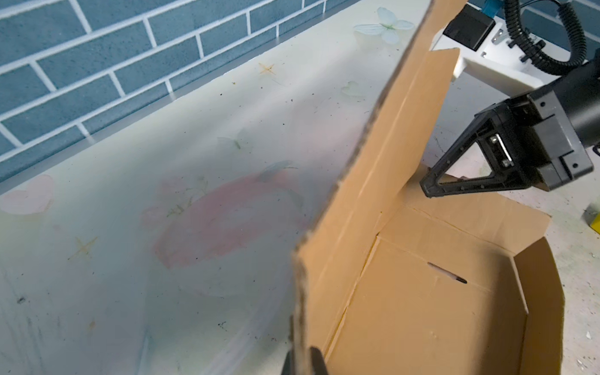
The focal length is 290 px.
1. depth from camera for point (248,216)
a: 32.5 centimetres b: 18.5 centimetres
a
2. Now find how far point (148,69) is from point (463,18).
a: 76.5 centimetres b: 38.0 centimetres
b
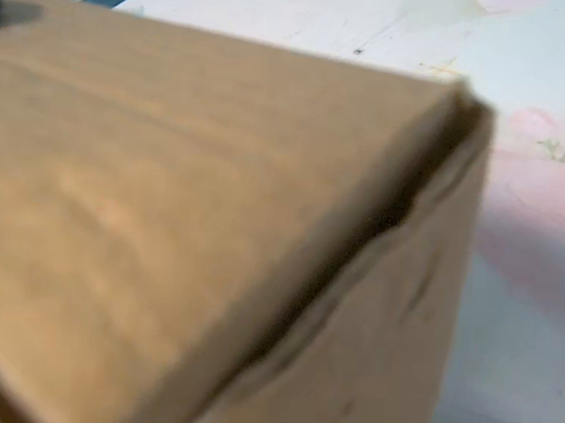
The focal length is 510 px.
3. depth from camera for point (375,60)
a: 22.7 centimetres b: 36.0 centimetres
b
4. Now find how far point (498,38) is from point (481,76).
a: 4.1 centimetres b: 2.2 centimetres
a
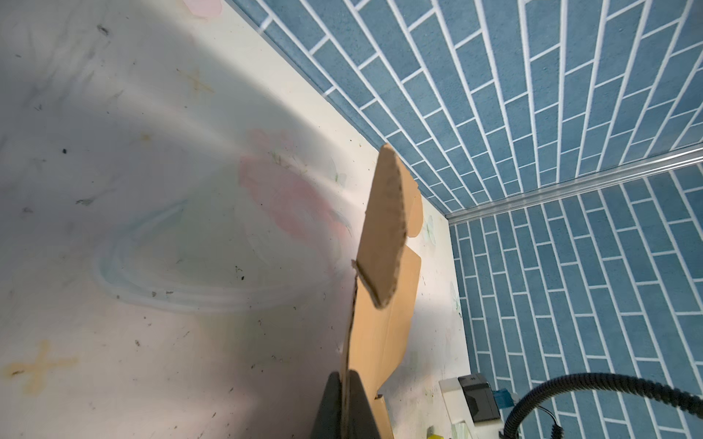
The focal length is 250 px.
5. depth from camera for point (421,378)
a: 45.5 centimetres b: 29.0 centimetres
a
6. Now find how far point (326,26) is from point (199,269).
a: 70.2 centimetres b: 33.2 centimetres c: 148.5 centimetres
b
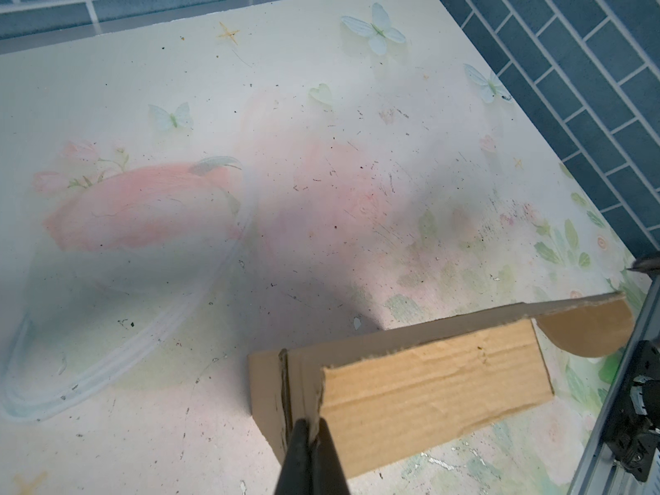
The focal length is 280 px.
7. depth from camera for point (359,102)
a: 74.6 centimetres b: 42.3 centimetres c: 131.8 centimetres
b
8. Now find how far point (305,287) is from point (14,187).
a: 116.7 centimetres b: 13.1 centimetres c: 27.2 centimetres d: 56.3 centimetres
c
